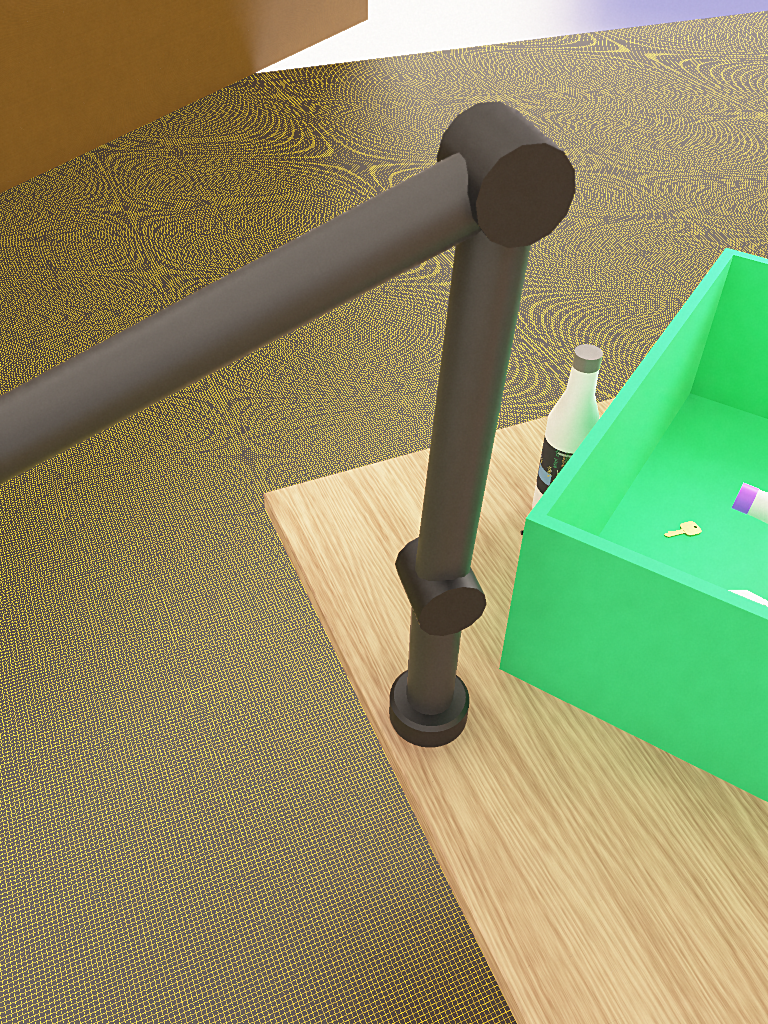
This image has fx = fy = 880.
Between point (159, 581) and the key at (686, 530), the one that lies farther from the camera is point (159, 581).
From where the picture was taken, point (182, 394) is about 8.8 ft away.
Relative to the camera, point (642, 455) sits at a depth of 3.7 ft.
